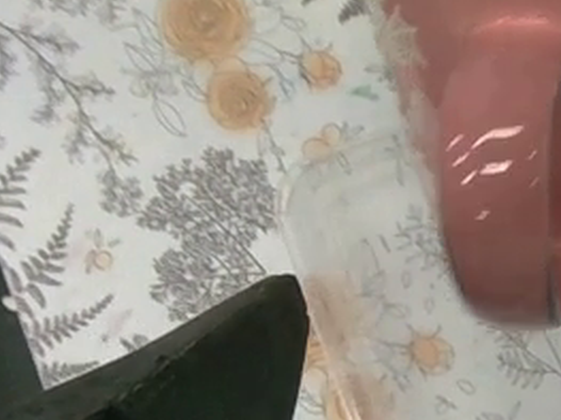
what depth is pixel (376,120) at
Tell me briefly.
Answer:
The depth is 431 millimeters.
How far off is pixel (250,354) from whoever took this picture? Tell me briefly.
Answer:
The depth is 128 millimeters.
How far does pixel (239,73) lie from the point of view of this shot? Tell me briefly.
Answer:
I'd estimate 440 millimeters.
Can you tell if pixel (199,103) is closer to the camera than pixel (434,56)? True or false?
Answer:
False
Judge whether pixel (67,261) lies more than 560 millimeters away from the camera. True or false?
Answer:
False
how far pixel (239,73) from pixel (199,103)
Tell me briefly.
Answer:
My estimate is 22 millimeters.
depth of pixel (472,361)
Tell me briefly.
Answer:
It's 409 millimeters away.
